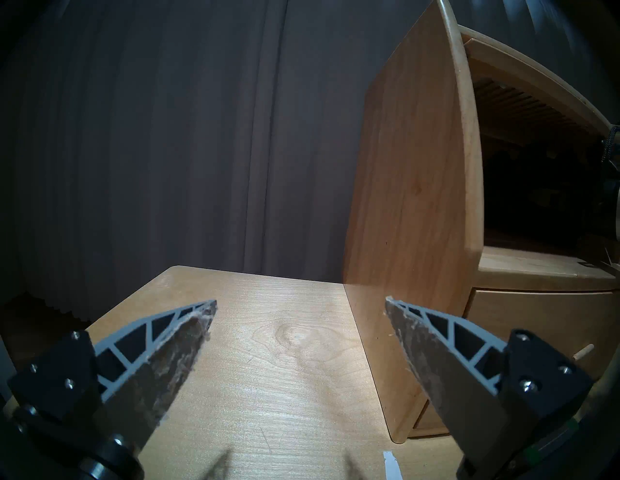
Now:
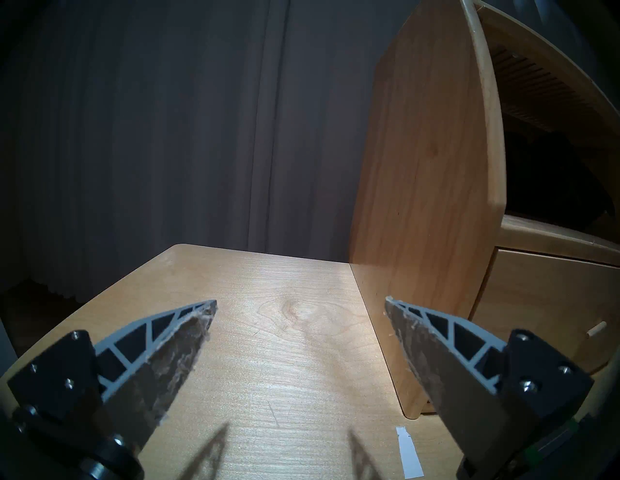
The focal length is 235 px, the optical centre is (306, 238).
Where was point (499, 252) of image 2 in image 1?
[477, 292]
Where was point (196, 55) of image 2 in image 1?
[192, 75]
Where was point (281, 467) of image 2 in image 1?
out of view
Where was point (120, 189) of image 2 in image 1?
[117, 206]
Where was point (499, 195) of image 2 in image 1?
[475, 241]
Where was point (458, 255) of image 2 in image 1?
[438, 294]
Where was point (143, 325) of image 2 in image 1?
on the gripper
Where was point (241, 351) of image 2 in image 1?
[235, 379]
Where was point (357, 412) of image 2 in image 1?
[347, 438]
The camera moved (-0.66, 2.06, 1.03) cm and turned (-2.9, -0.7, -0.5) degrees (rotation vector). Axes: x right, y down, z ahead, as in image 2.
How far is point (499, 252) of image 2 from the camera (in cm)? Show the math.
In image 1: (477, 292)
Lens distortion: too large to triangulate
Depth ~ 12.9 cm
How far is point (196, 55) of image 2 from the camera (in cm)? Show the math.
In image 1: (192, 75)
Lens distortion: too large to triangulate
Depth ~ 81.5 cm
